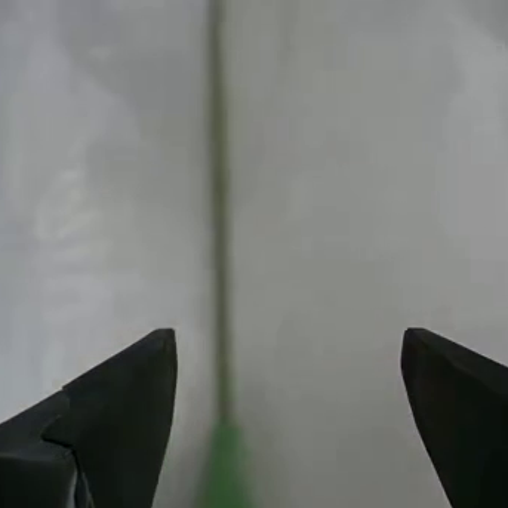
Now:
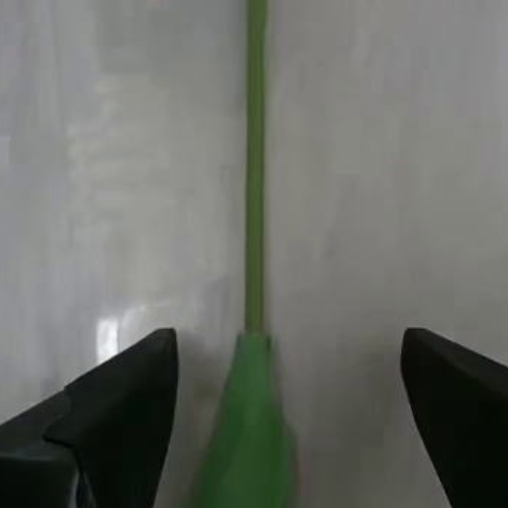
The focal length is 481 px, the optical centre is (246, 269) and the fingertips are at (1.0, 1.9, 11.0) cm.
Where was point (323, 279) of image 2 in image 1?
[289, 362]
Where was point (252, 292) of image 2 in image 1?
[221, 381]
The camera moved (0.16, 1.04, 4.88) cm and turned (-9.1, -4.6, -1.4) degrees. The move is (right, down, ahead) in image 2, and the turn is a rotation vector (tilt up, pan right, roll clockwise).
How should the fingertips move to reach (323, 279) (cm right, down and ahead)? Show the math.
Same point in image 1: (289, 362)
Lens distortion: small
Corrected for the turn = (289, 362) rotated by (9.1, 4.6, 1.4) degrees = (326, 286)
Shift in y = 286 - 279 = 7 px, too small to triangulate
Depth by eye ≈ 11.8 cm
Right of the camera = (x - centre x) × depth / focal length = (323 - 246) × 11.8 / 481 = 1.9 cm
Down from the camera = (y - centre y) × depth / focal length = (279 - 269) × 11.8 / 481 = 0.2 cm
Offset = (right, down, depth) - fingertips = (1.9, 0.2, 11.8) - (1.0, 1.9, 11.0) = (0.9, -1.7, 0.8) cm
Between the fingers? maybe
